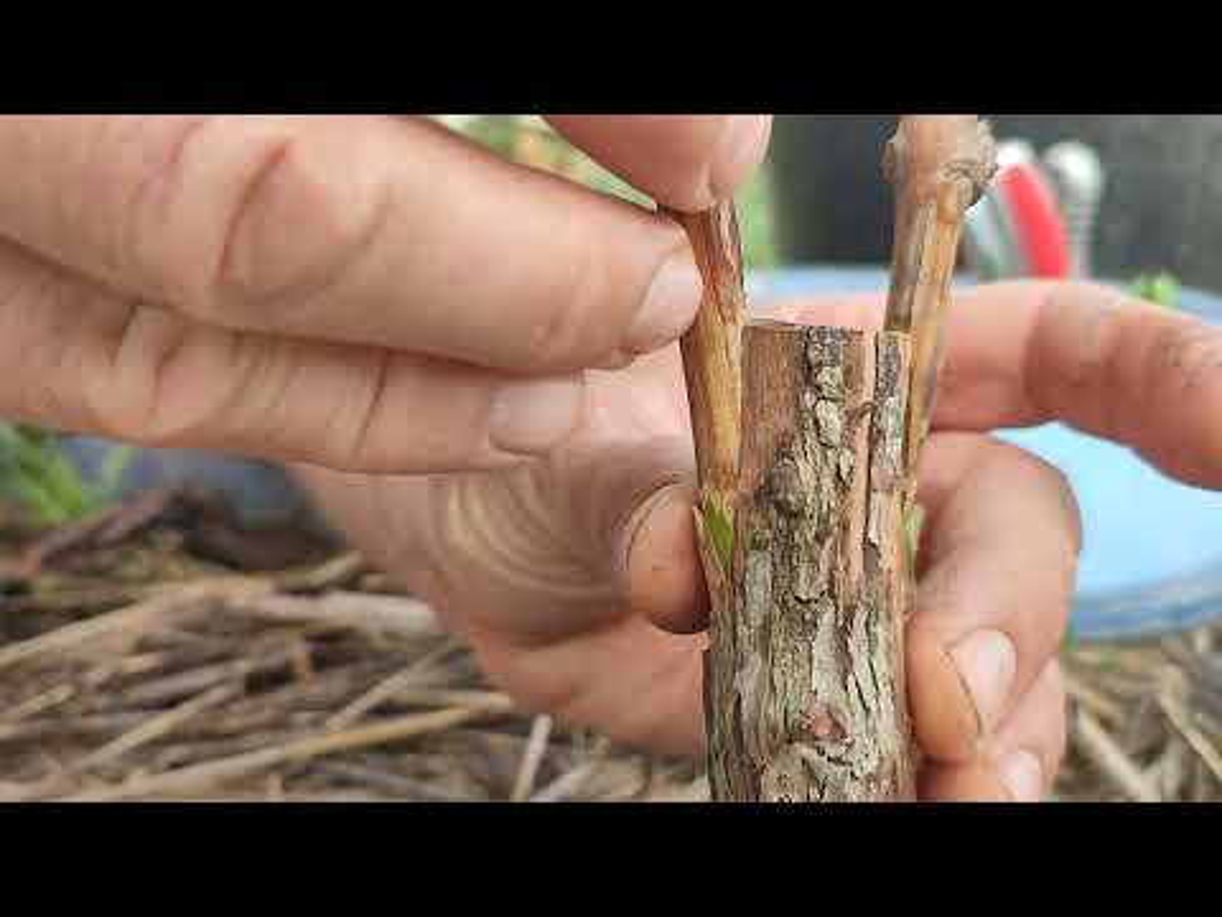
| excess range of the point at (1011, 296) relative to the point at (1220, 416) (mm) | 47 |
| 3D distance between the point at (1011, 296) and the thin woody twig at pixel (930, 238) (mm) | 67 |
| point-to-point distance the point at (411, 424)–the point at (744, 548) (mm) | 43 |
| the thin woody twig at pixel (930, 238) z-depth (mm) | 257 |
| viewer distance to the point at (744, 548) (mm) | 243 |
